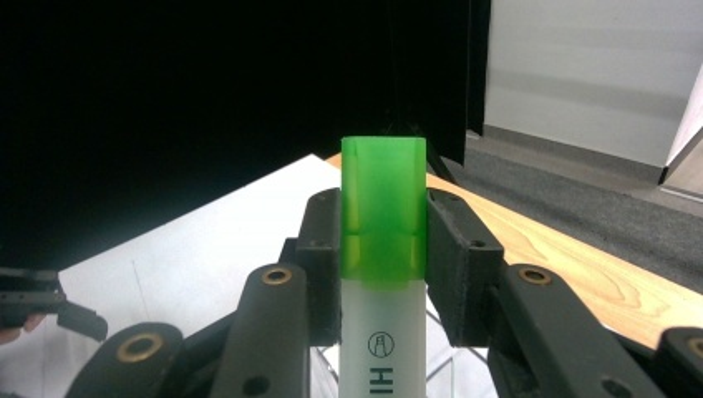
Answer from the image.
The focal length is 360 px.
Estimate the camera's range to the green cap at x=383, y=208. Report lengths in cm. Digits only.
9.4
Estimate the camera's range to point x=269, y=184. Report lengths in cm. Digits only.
54.6
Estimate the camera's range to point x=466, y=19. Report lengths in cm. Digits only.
111.9
